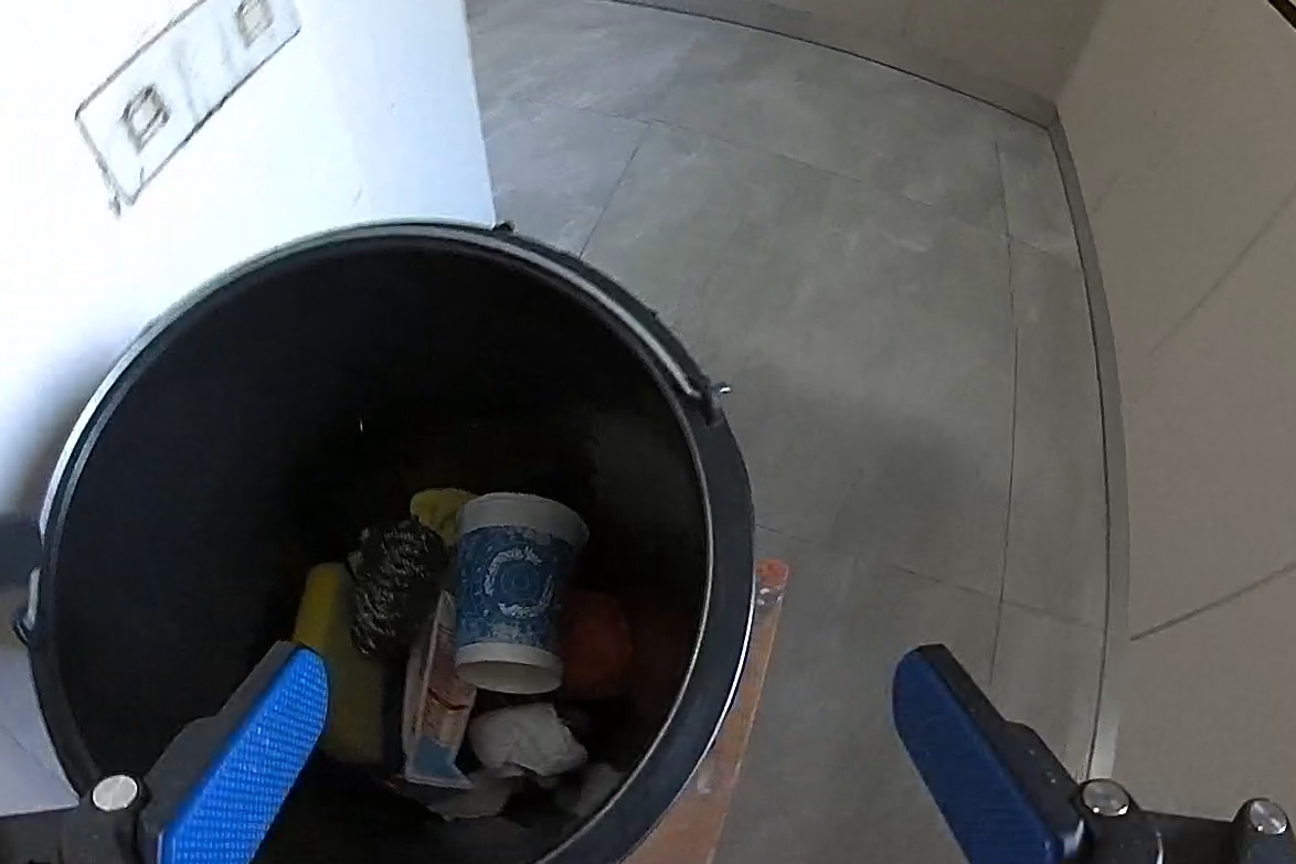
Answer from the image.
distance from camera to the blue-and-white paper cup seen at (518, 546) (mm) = 334
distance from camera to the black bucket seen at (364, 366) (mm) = 284
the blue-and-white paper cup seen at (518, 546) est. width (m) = 0.054
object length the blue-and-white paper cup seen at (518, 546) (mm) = 103
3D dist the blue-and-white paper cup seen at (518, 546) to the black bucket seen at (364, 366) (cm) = 11.6
